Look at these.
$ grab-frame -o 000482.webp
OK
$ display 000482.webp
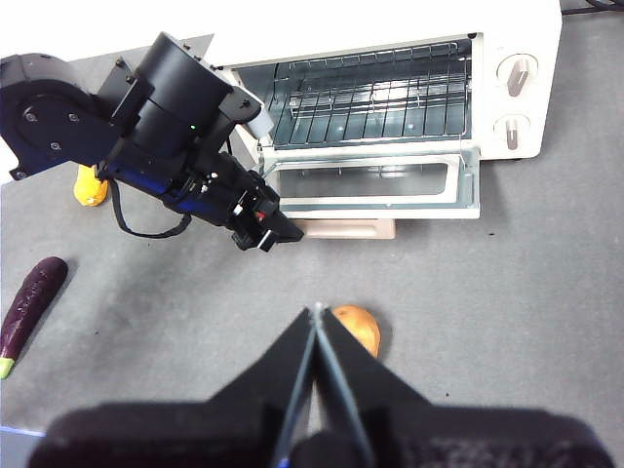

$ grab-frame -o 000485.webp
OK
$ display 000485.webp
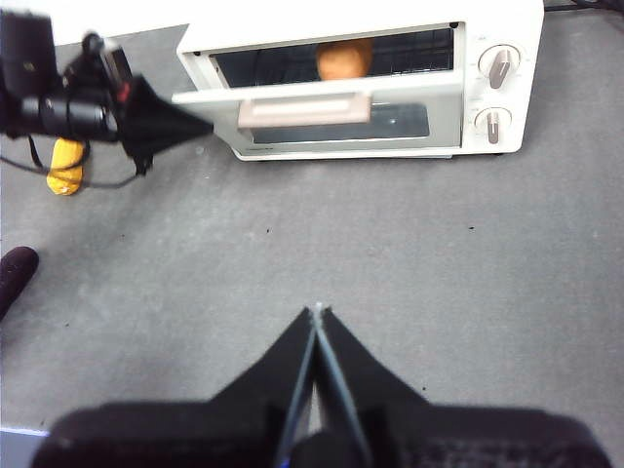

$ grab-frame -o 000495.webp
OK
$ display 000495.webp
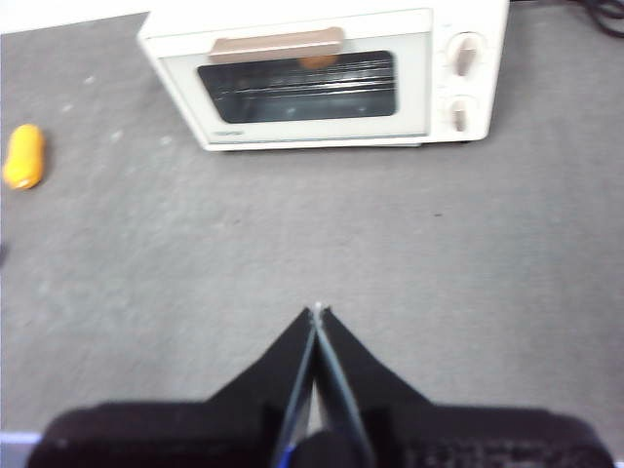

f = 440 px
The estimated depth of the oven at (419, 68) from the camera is 45.1cm.
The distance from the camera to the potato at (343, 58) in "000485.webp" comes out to 47.1cm.
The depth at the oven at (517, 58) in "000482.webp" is 41.1cm.
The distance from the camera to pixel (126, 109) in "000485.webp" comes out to 44.3cm.
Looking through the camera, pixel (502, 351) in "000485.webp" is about 42.3cm away.
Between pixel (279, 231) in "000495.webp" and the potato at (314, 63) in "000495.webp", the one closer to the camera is the potato at (314, 63) in "000495.webp".
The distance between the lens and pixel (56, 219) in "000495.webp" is 62.0cm.
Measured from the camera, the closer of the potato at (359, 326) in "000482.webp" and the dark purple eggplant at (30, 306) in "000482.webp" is the potato.
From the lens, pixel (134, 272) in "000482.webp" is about 61.6cm away.
